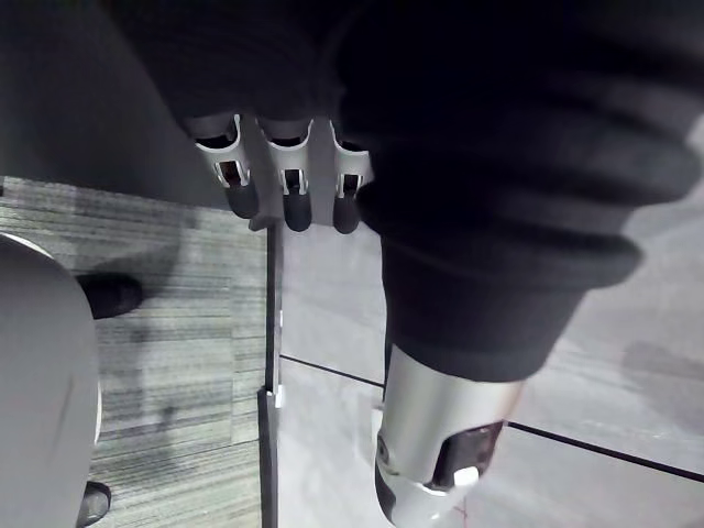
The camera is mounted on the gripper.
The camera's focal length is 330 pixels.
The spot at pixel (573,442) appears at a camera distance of 25.3 cm.
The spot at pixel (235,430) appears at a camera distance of 63.4 cm.
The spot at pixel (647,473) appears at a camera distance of 21.6 cm.
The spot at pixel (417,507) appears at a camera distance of 9.6 cm.
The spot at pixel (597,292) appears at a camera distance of 24.4 cm.
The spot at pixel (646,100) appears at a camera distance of 3.7 cm.
